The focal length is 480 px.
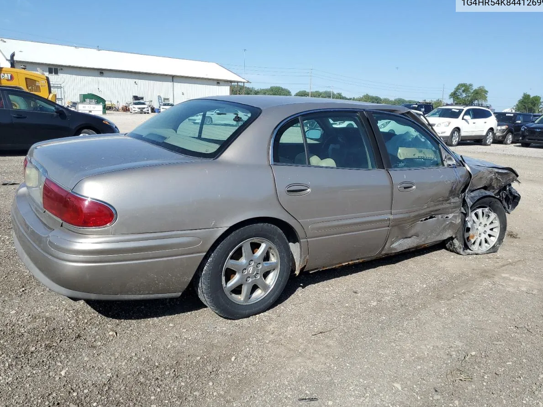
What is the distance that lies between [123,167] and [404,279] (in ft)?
8.94

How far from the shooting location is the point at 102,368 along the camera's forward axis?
8.98 ft

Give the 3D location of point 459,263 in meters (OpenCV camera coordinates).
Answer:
(1.91, 0.61, 4.85)

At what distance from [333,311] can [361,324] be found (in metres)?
0.26

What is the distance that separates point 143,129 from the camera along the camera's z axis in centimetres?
412

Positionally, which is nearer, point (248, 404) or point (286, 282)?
point (248, 404)

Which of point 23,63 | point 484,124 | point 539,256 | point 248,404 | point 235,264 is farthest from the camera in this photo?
point 23,63

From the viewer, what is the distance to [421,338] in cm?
331

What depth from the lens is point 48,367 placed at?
8.86 feet

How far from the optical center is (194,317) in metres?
3.42

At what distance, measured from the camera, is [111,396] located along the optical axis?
251cm

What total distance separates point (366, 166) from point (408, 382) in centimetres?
176

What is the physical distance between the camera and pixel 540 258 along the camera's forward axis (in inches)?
204

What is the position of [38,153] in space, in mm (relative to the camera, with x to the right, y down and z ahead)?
(-1723, -373, 3534)

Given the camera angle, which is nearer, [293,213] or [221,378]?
[221,378]

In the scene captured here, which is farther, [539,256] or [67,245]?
[539,256]

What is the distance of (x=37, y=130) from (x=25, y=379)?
8.84 m

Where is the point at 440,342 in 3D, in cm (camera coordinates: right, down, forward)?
(116, 95, 327)

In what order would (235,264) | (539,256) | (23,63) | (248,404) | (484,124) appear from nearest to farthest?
(248,404)
(235,264)
(539,256)
(484,124)
(23,63)

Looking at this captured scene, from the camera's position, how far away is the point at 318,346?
313 cm

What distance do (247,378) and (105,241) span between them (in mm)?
1145

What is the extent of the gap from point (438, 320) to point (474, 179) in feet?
6.05

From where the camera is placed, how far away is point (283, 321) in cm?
344
